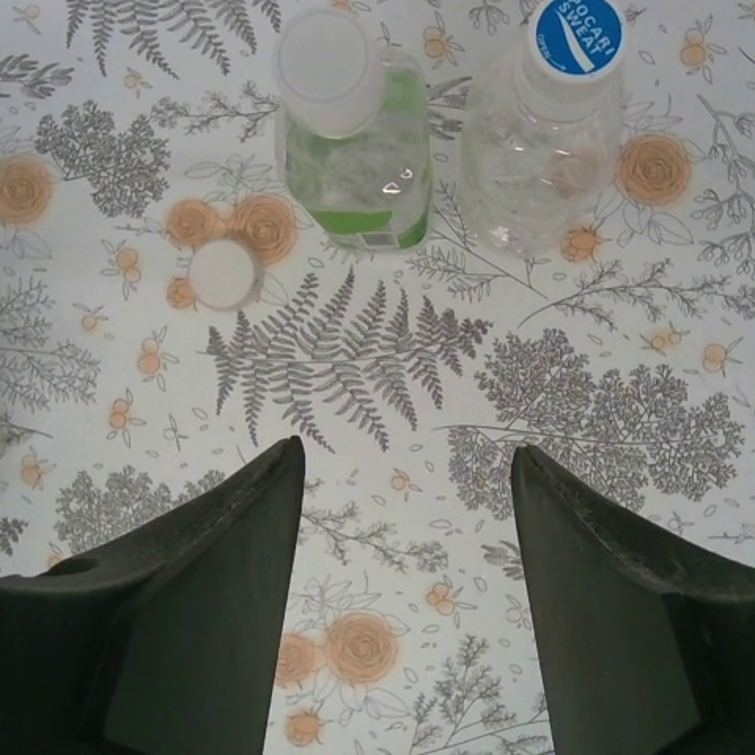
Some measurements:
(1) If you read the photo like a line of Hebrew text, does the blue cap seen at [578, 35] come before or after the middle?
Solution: Before.
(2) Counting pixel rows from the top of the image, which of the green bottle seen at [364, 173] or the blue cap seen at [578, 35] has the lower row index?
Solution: The blue cap.
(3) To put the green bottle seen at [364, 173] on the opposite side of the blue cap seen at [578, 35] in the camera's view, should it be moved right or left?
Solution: Right.
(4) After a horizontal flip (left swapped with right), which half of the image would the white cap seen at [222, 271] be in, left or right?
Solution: Right.
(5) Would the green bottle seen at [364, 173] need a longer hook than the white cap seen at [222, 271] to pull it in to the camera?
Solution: No.
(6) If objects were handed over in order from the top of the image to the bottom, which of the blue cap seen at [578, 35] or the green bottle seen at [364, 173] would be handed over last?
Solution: The green bottle.
